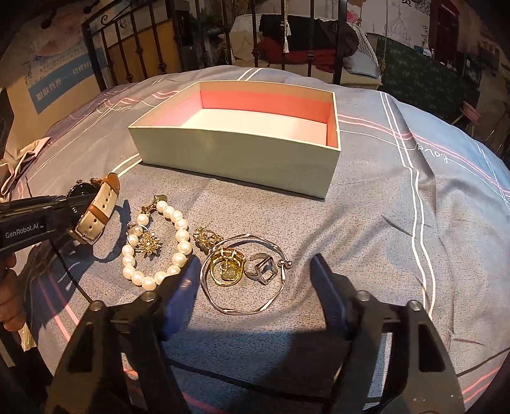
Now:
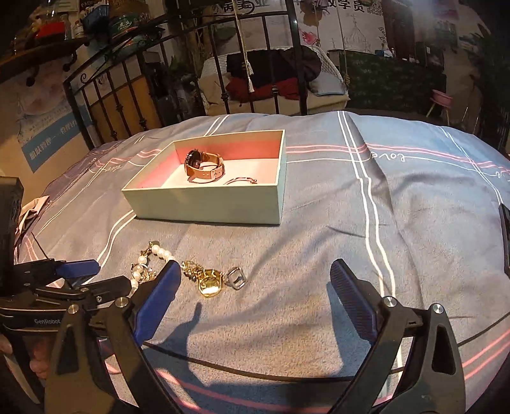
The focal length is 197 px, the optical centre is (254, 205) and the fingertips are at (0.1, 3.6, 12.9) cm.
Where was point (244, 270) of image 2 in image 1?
[281, 253]
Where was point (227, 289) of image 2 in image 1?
[251, 280]
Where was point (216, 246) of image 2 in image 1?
[244, 214]
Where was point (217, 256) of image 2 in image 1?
[245, 228]
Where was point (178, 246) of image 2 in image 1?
[193, 205]
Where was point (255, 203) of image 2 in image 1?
[303, 166]
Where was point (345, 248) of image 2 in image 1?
[395, 245]
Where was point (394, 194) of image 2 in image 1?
[439, 196]
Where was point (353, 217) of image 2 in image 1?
[404, 211]
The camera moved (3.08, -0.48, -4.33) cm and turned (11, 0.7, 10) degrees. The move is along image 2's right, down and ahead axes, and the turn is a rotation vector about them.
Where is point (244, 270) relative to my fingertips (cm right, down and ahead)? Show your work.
Match in image 1: (281, 253)
Lens distortion: small
With the camera's turn undone = (281, 253) rotated by (-11, -0.7, -10) degrees = (292, 289)
Disparity in x = 292 - 244 = 48 px
Pixels from centre = 292 - 254 = 38 px
Depth = (focal length * move right - pixels from centre * move ahead) / disparity = (197 * 3.08 - 38 * (-4.33)) / 48 = (606.76 - (-164.54)) / 48 = 771.3 / 48 = 16.1 cm
Right of the camera ≈ -0.8 cm
Down from the camera ≈ 5.5 cm
From the fingertips = (right, down, depth) - fingertips = (-0.8, 5.5, 16.1) - (0.1, 3.6, 12.9) = (-0.9, 1.9, 3.2) cm
Between the fingers? no
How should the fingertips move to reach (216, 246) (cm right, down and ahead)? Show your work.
Match in image 1: (244, 214)
Lens distortion: small
With the camera's turn undone = (244, 214) rotated by (-11, -0.7, -10) degrees = (246, 254)
Disparity in x = 246 - 216 = 30 px
Pixels from centre = 246 - 254 = -8 px
Depth = (focal length * move right - pixels from centre * move ahead) / disparity = (197 * 3.08 - (-8) * (-4.33)) / 30 = (606.76 - 34.64) / 30 = 572.12 / 30 = 19.1 cm
Right of the camera = (x - centre x) * depth / focal length = (216 - 254) * 19.1 / 197 = -3.7 cm
Down from the camera = (y - centre y) * depth / focal length = (246 - 205) * 19.1 / 197 = 4.0 cm
From the fingertips = (right, down, depth) - fingertips = (-3.7, 4.0, 19.1) - (0.1, 3.6, 12.9) = (-3.8, 0.4, 6.2) cm
Between the fingers? no
